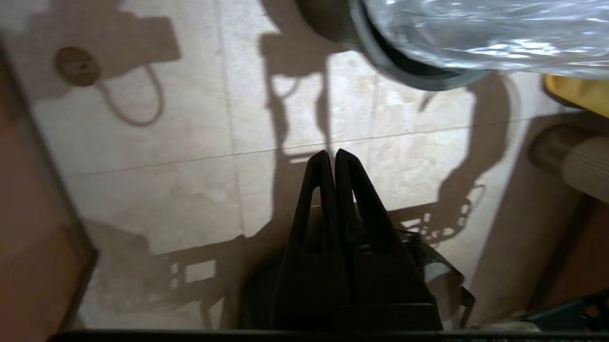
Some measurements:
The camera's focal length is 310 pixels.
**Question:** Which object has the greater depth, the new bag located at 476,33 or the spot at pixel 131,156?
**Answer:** the spot at pixel 131,156

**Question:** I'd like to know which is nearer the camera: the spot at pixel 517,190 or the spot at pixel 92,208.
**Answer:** the spot at pixel 92,208

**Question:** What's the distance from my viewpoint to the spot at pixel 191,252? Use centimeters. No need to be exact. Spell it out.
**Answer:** seventy-one centimetres

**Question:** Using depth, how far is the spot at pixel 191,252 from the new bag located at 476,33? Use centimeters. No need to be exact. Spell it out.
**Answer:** sixty-seven centimetres

